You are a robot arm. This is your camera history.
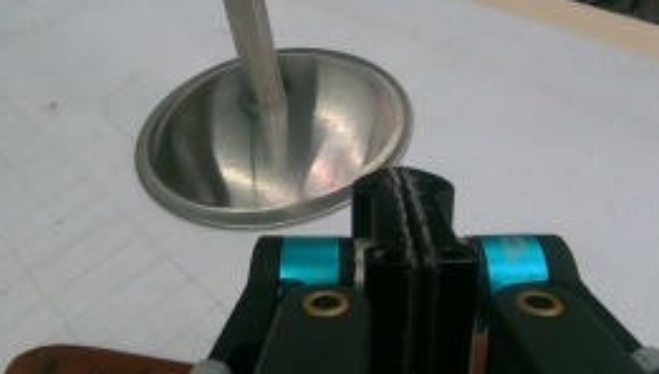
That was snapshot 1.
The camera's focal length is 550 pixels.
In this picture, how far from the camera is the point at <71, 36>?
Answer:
40.1 centimetres.
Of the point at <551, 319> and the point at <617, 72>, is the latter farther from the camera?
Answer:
Yes.
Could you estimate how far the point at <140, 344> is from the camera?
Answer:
21.0 centimetres.
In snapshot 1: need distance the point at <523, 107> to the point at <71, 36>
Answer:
31.7 centimetres.
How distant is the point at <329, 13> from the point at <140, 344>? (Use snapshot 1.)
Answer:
25.5 centimetres.
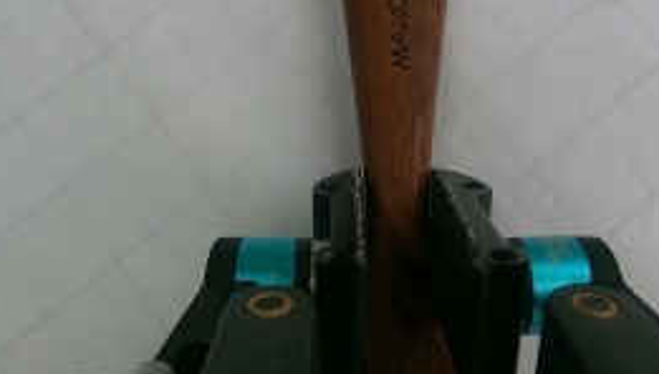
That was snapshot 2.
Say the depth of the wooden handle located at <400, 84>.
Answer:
9.2 centimetres.
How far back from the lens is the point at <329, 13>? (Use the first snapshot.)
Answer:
37.8 centimetres.
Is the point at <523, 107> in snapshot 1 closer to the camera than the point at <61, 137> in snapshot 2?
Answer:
No.
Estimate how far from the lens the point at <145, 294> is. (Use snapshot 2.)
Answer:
11.3 centimetres.
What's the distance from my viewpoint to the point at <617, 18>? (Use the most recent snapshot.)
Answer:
11.8 centimetres.
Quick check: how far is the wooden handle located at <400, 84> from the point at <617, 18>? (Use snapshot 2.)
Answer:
6.0 centimetres.
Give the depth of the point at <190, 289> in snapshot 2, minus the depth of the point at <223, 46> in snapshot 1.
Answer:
-25.2 centimetres.
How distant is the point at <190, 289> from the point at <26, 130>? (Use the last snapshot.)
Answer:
5.1 centimetres.
